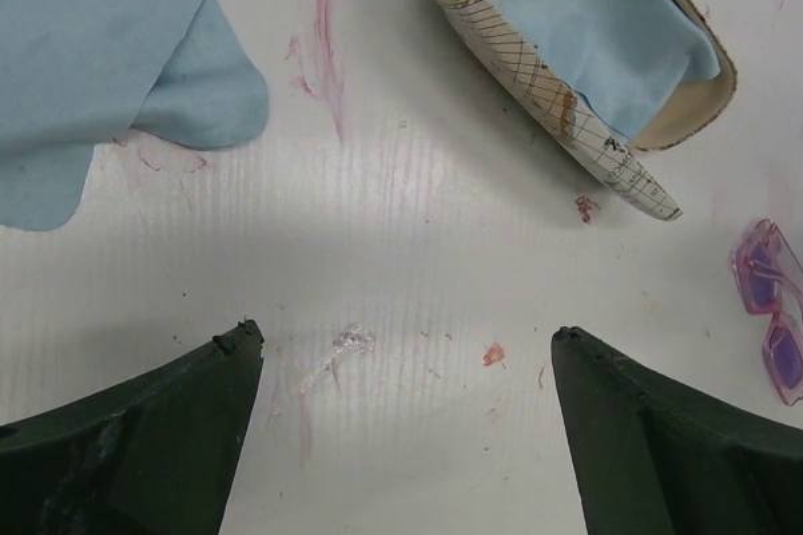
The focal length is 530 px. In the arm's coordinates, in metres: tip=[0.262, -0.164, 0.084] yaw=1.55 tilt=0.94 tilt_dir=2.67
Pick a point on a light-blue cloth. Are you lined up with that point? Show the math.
Light-blue cloth: at (588, 27)
Spot straight below the gripper: (326, 312)
Error right in the picture ≈ 0.121 m
Error up in the picture ≈ 0.129 m
Picture right, in the arm's axes = (cos(yaw), sin(yaw)) = (cos(1.55), sin(1.55)) = (0.021, 1.000)
Picture up, in the arm's axes = (-sin(yaw), cos(yaw)) = (-1.000, 0.021)
Move = error right × picture right + error up × picture up = 0.121 × (0.021, 1.000) + 0.129 × (-1.000, 0.021) = (-0.126, 0.124) m
New position = tip + move = (0.262, -0.164) + (-0.126, 0.124) = (0.136, -0.040) m
Length of the move = √((-0.126)² + 0.124²) = 0.177 m
Lined up (within 0.02 m)? 0.177 ≥ 0.02, so no
